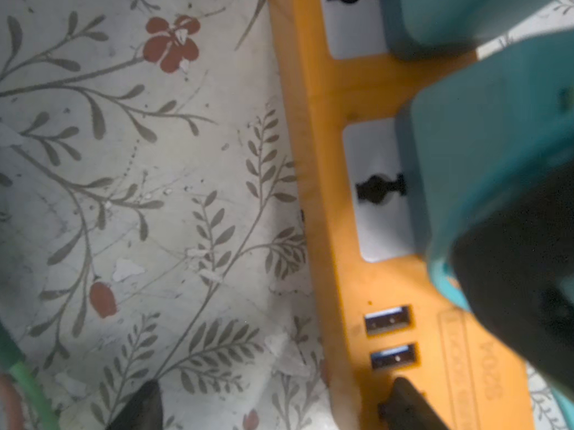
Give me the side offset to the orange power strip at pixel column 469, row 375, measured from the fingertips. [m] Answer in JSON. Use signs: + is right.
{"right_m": 0.05}
